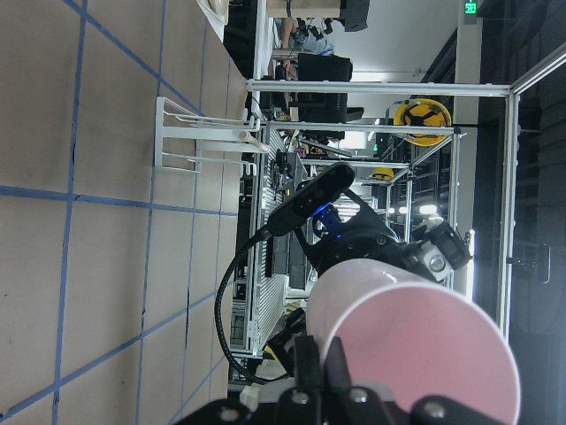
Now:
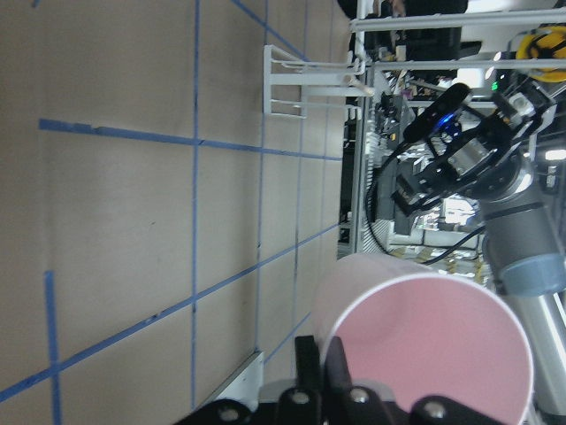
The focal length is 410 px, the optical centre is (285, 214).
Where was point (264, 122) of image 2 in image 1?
[155, 176]
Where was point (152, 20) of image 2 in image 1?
[20, 59]
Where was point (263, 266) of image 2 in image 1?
[147, 336]
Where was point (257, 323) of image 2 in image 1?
[140, 402]
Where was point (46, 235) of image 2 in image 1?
out of view
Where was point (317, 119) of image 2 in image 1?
[212, 174]
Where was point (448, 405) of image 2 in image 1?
on the gripper
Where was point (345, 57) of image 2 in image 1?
[241, 113]
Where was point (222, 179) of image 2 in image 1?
[101, 239]
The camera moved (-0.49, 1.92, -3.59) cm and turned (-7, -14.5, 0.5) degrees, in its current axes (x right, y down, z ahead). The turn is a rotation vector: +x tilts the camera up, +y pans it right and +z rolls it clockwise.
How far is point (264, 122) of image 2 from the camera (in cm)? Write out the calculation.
Same point in image 1: (155, 176)
Lens distortion: small
Without the rotation = (155, 176) rotated by (7, 14.5, -0.5) degrees = (261, 128)
Parallax in y = 128 - 122 = 6 px, too small to triangulate
Depth: about 80.8 cm
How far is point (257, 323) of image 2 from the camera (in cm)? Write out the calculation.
Same point in image 1: (140, 402)
Lens distortion: small
Without the rotation = (140, 402) rotated by (7, 14.5, -0.5) degrees = (254, 337)
Parallax in y = 337 - 323 = 14 px
Pixels from centre = 337 - 214 = 123 px
Depth = (focal length * move down - pixels from centre * move ahead) / parallax = (410 * 1.92 - 123 * (-3.59)) / 14 = (787.2 - (-441.57)) / 14 = 1228.77 / 14 = 87.8 cm
